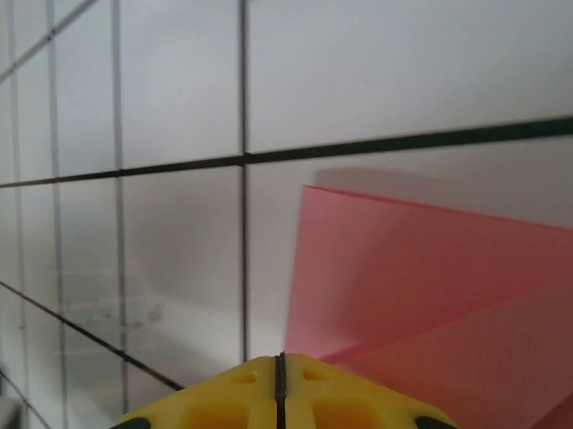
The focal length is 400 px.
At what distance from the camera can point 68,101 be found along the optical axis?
0.836 feet

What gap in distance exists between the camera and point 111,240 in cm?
21.9

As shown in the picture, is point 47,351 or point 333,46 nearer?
point 333,46

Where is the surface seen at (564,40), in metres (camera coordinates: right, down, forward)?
(0.054, -0.034, 0.081)

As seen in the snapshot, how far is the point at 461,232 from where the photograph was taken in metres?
0.091

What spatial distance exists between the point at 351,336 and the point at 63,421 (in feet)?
0.926

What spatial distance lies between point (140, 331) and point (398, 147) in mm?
160

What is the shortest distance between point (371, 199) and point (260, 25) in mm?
73

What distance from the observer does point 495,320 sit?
0.086 metres

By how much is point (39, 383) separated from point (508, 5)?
1.299ft

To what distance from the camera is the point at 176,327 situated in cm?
17.6

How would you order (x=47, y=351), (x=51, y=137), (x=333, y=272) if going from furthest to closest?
(x=47, y=351) > (x=51, y=137) > (x=333, y=272)

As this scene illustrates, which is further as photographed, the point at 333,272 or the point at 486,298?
the point at 333,272

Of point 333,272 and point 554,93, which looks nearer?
point 554,93

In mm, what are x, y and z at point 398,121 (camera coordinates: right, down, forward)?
(29, -24, 104)

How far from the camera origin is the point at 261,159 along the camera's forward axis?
0.137 metres

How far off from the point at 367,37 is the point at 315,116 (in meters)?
0.025

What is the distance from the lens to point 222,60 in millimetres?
150

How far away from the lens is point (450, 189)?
0.313 ft

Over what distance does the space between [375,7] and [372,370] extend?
0.318 ft

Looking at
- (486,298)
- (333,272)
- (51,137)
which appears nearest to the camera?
(486,298)

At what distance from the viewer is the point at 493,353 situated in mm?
86

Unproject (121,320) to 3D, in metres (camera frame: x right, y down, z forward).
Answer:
(-0.091, 0.059, 0.214)
